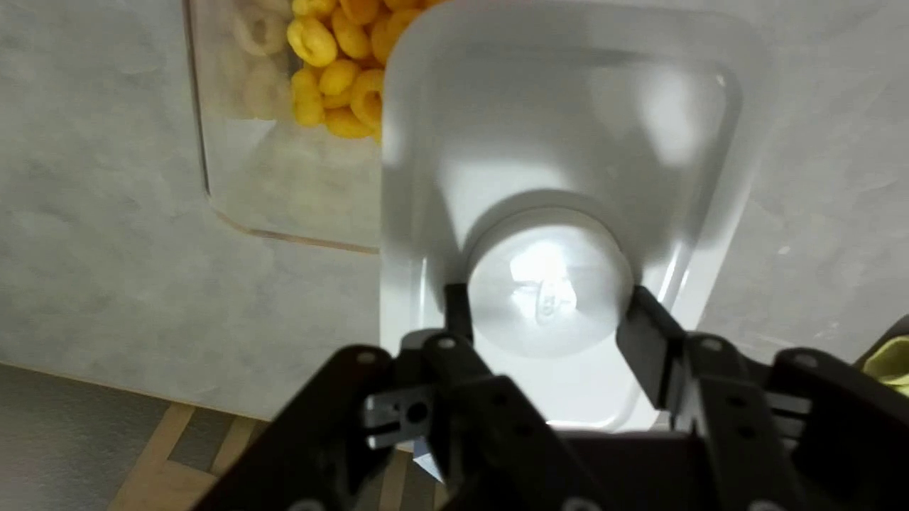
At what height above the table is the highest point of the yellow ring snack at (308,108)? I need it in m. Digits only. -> 0.049
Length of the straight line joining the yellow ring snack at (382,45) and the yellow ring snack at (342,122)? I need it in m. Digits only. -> 0.055
